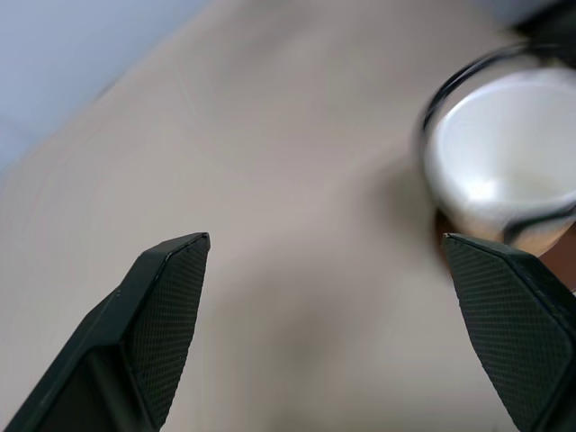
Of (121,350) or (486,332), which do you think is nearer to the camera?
(121,350)

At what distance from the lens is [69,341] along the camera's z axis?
6.0 cm

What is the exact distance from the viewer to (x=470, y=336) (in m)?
0.090

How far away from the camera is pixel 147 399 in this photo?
6.5cm

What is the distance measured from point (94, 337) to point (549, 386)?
0.079m

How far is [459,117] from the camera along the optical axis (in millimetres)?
184

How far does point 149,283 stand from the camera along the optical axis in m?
0.067

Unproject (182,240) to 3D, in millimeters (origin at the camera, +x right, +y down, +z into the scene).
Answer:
(-27, 6, 90)

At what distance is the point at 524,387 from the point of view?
0.068 metres

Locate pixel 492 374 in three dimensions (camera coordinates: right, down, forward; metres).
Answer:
(0.046, 0.036, 0.080)

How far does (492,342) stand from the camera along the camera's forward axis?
79 mm

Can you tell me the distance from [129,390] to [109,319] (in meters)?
0.013

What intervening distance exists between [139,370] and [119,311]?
11 millimetres

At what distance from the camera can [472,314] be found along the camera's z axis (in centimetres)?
8.9

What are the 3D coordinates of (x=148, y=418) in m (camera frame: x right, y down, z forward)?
(-0.026, 0.037, 0.066)

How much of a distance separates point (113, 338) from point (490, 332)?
78mm

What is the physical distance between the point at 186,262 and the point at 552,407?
77mm

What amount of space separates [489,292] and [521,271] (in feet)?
0.039

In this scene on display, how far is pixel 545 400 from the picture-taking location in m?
0.062
